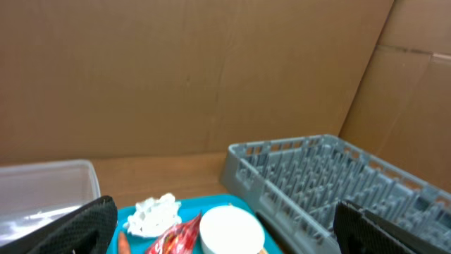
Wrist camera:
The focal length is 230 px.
Find the left/right offset of the white bowl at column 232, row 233 relative to the tips of the gripper.
12 millimeters right
The white bowl: still ahead of the fingertips after they advance 100 millimeters in the direction they face? (Y/N)
Y
How far vertically does the white bowl sit from the gripper's forward line, in the gripper's own frame?
288 millimeters down
